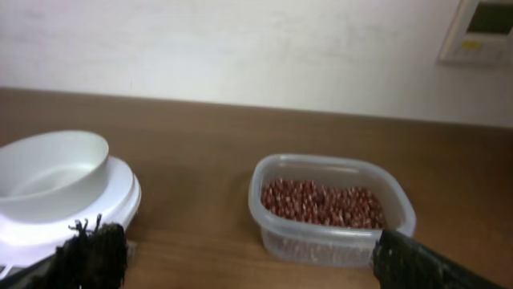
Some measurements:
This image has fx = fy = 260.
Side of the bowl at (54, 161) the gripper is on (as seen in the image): right
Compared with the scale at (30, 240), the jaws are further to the right in the image.
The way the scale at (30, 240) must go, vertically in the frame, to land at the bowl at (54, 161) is up.
